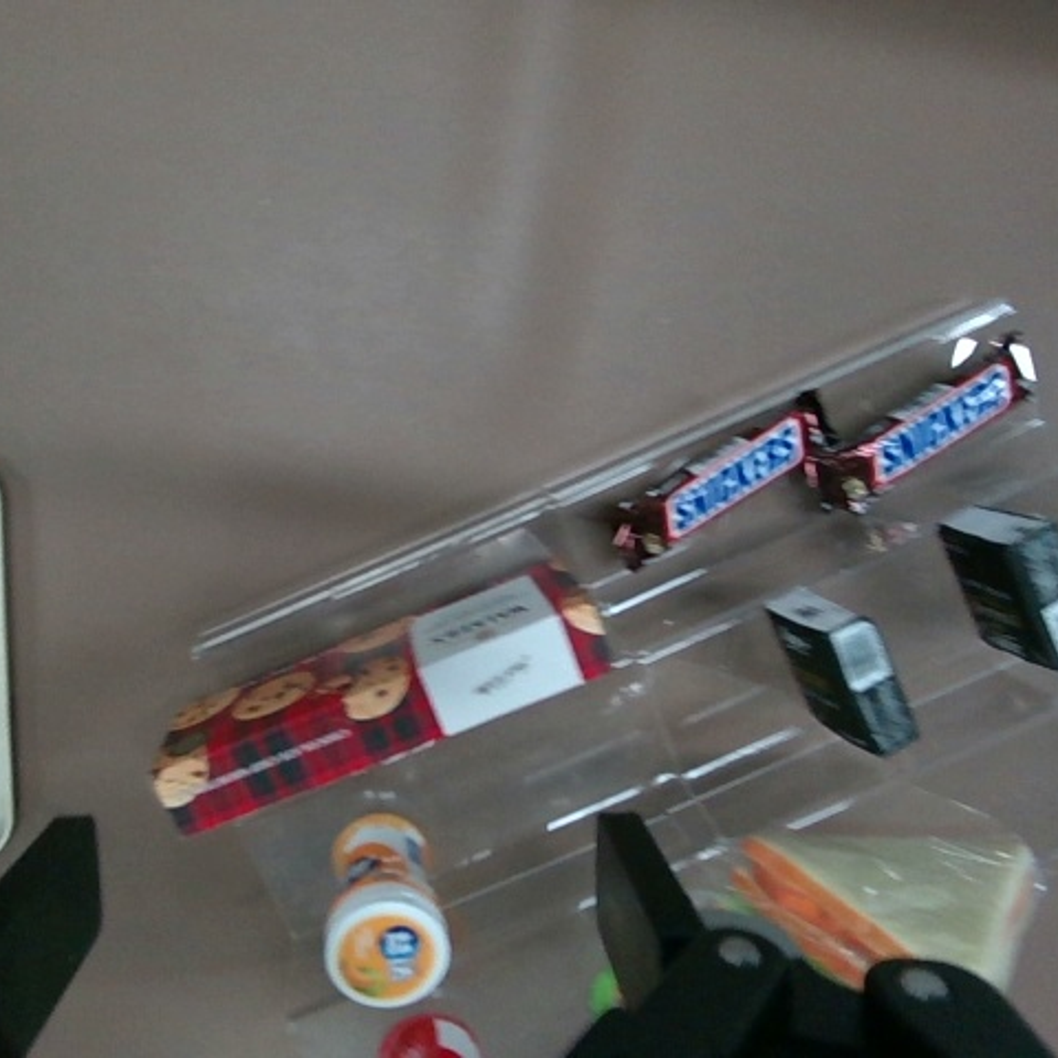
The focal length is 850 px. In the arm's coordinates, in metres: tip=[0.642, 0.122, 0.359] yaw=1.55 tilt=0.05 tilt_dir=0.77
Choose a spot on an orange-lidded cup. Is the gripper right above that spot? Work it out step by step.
Orange-lidded cup: at (389, 937)
Going straight down, the gripper lands at: (374, 520)
Gap right in the picture ≈ 0.004 m
Gap up in the picture ≈ -0.162 m
Picture right, in the arm's axes = (cos(yaw), sin(yaw)) = (cos(1.55), sin(1.55)) = (0.021, 1.000)
Picture up, in the arm's axes = (-sin(yaw), cos(yaw)) = (-1.000, 0.021)
Move = gap right × picture right + gap up × picture up = 0.004 × (0.021, 1.000) + (-0.162) × (-1.000, 0.021) = (0.162, 0.001) m
Target = tip + move = (0.642, 0.122) + (0.162, 0.001) = (0.804, 0.123) m
Distance to move = √(0.162² + 0.001²) = 0.162 m
Lined up (within 0.02 m)? 0.162 ≥ 0.02, so no
